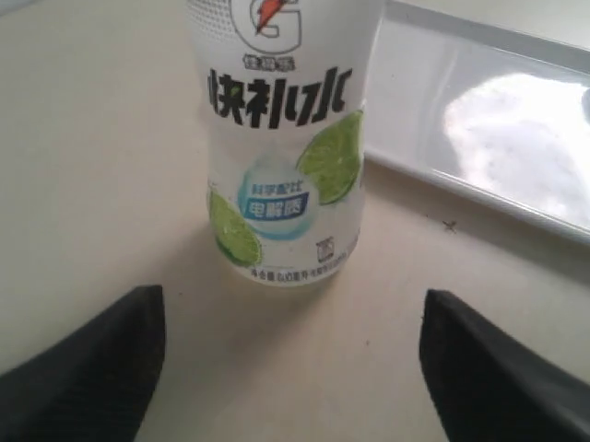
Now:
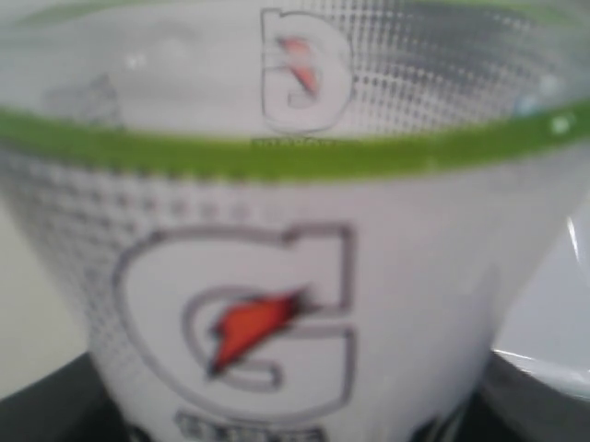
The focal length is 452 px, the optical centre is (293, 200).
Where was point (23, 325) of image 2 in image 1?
[153, 115]
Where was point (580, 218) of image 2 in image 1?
out of view
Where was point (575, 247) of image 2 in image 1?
out of view
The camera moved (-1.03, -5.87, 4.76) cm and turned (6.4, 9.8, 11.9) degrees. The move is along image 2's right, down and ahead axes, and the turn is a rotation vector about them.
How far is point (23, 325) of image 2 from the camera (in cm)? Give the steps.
In image 1: (153, 115)
Lens distortion: small
Corrected for the turn = (153, 115) rotated by (-6.4, -9.8, -11.9) degrees = (55, 203)
Shift in y = 203 - 325 = -122 px
Pixels from centre = 203 - 200 = 3 px
Depth = (focal length · move down - pixels from centre · move ahead) / shift = (452 · (-5.87) - 3 · 4.76) / (-122) = (-2653.24 - 14.28) / (-122) = -2667.52 / (-122) = 21.9 cm
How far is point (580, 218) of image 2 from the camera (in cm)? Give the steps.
In image 1: out of view, so can't triangulate
Depth by eye ≈ 26.7 cm
